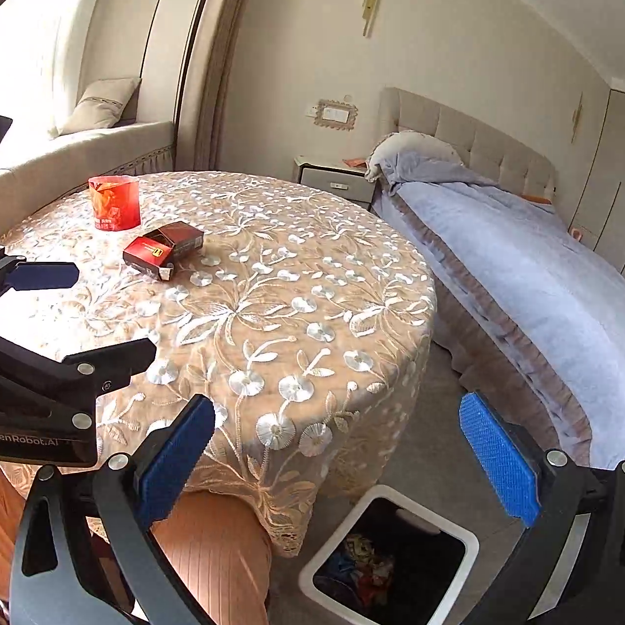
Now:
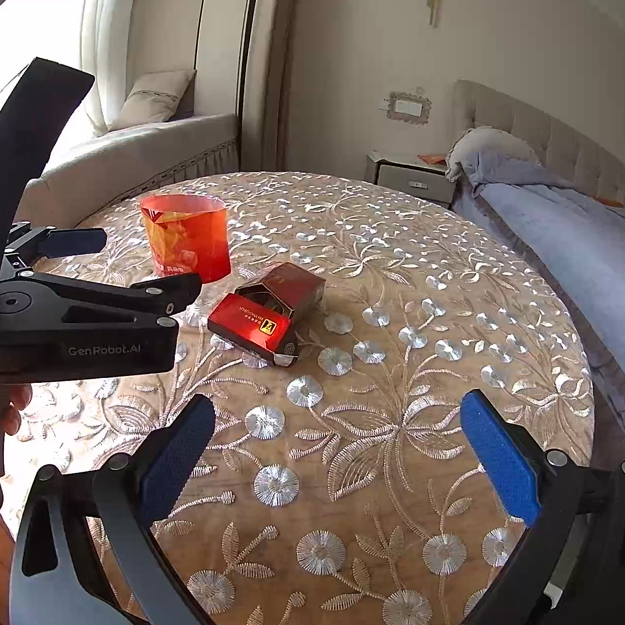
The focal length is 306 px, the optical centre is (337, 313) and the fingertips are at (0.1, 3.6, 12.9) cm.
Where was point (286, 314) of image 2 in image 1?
[170, 246]
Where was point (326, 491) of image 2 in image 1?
[175, 342]
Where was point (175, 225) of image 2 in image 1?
[108, 191]
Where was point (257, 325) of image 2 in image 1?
[150, 251]
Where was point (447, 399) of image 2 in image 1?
[276, 301]
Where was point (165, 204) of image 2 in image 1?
[104, 180]
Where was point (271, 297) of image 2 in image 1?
[163, 237]
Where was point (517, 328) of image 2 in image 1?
[361, 267]
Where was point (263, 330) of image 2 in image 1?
[153, 254]
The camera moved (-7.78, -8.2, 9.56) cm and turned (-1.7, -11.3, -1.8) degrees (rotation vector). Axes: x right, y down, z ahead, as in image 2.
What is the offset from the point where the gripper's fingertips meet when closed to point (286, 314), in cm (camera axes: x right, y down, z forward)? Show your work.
Match in image 1: (170, 246)
Lens distortion: too large to triangulate
Depth ≈ 20.8 cm
Right of the camera = (x − centre x) × depth ÷ focal length = (286 − 337) × 20.8 ÷ 306 = -3.5 cm
Down from the camera = (y − centre y) × depth ÷ focal length = (314 − 313) × 20.8 ÷ 306 = 0.1 cm
Offset = (right, down, depth) − fingertips = (-3.5, 0.1, 20.8) − (0.1, 3.6, 12.9) = (-3.6, -3.5, 7.9) cm
Between the fingers? no
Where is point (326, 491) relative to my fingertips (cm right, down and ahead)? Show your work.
Match in image 1: (175, 342)
Lens distortion: too large to triangulate
Depth ≈ 14.1 cm
Right of the camera ≈ -0.6 cm
Down from the camera ≈ 9.4 cm
Offset = (right, down, depth) − fingertips = (-0.6, 9.4, 14.1) − (0.1, 3.6, 12.9) = (-0.7, 5.8, 1.2) cm
Between the fingers? no
